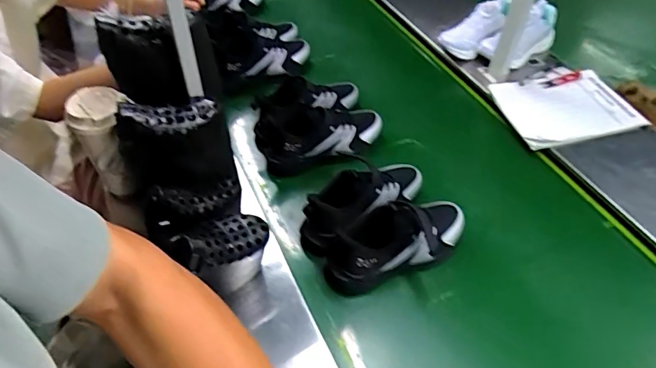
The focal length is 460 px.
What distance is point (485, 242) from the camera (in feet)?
2.556

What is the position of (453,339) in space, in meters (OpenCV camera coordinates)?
(0.190, 0.235, 0.701)

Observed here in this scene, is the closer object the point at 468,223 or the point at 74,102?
the point at 74,102

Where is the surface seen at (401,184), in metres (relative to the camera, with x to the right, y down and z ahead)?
(0.131, 0.000, 0.822)

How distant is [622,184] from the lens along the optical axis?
0.838 m

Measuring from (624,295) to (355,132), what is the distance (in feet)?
1.701

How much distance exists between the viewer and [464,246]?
2.523 feet

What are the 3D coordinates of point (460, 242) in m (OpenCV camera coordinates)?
(0.220, 0.097, 0.765)

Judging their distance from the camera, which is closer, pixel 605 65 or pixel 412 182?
pixel 412 182

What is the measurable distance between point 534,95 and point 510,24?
0.548 ft

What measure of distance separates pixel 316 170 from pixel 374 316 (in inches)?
12.22

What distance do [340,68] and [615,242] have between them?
0.689 metres

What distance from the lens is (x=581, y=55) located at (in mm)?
2305

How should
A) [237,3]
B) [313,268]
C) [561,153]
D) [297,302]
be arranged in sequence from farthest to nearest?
[237,3] > [561,153] > [313,268] > [297,302]

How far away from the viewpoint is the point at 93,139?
683mm

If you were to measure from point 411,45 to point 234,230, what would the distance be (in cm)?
80.5

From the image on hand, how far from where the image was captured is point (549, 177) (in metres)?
0.896

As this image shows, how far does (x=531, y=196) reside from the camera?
86.1cm

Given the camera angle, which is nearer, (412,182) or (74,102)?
(74,102)

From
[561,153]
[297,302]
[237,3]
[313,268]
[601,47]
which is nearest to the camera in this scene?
[297,302]

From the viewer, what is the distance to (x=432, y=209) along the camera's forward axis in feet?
2.480

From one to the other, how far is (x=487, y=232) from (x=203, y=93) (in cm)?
52.5

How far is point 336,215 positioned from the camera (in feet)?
2.343
